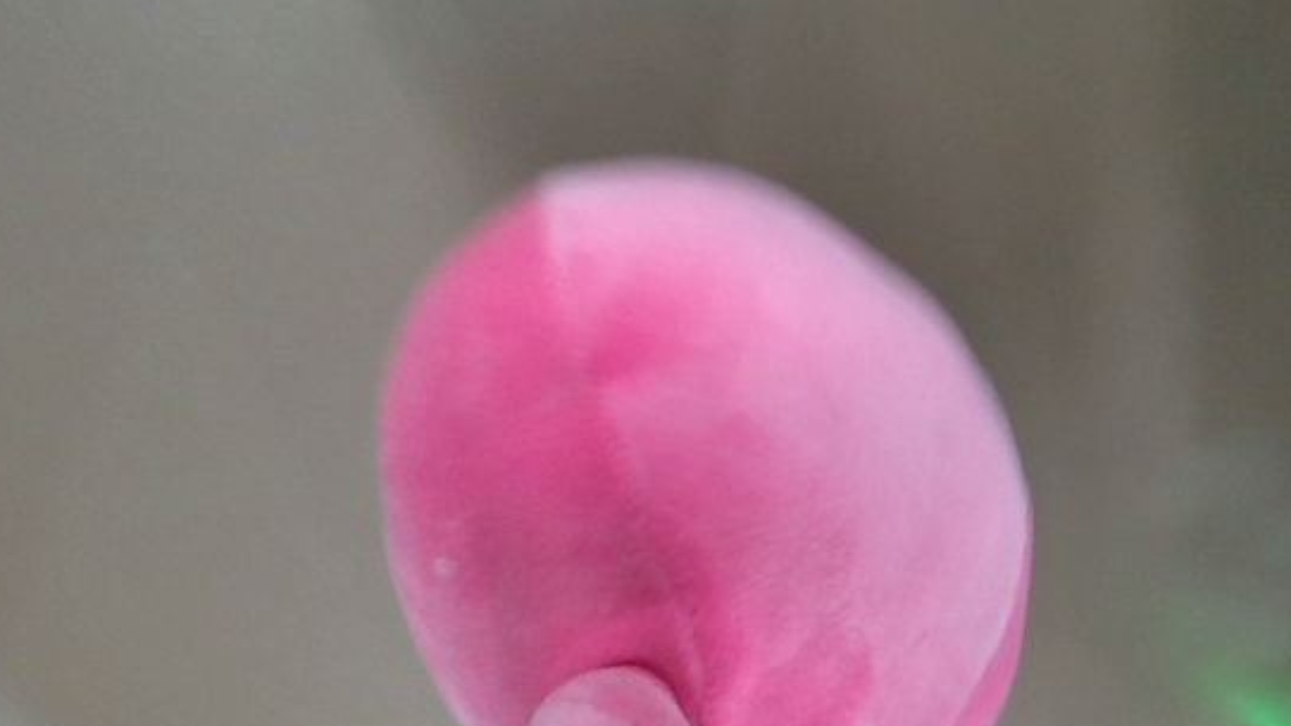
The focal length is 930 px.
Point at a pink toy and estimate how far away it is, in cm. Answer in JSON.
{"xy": [706, 493], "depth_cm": 16.9}
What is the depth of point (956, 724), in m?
0.177
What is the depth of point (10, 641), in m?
0.477
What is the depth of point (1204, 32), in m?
0.520
